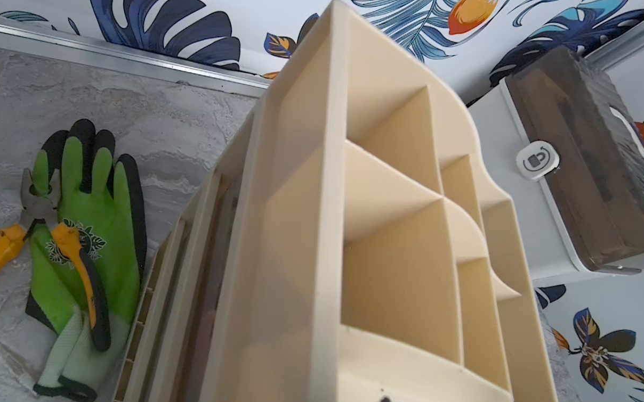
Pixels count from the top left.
> Give the depth of the spot at pixel (40, 178) relative to the camera. Tell me briefly.
Looks like 11.1 inches.
> Measure the straight-line distance from the spot at pixel (533, 182) to the spot at pixel (23, 202). Tell me briefly.
It comes to 26.7 inches.
> I'm trying to figure out if the spot at pixel (204, 85) or the spot at pixel (441, 360) is closer to the camera. Which? Tell me briefly.
The spot at pixel (441, 360).
> Check whether the distance from the camera to the spot at pixel (23, 202) is below 25 inches. True or false?
true
> I'd like the distance from the camera to the spot at pixel (533, 182). Tell me briefly.
Depth: 24.6 inches.
> Range to the spot at pixel (224, 22)? Tell me briefly.
Approximately 18.1 inches.
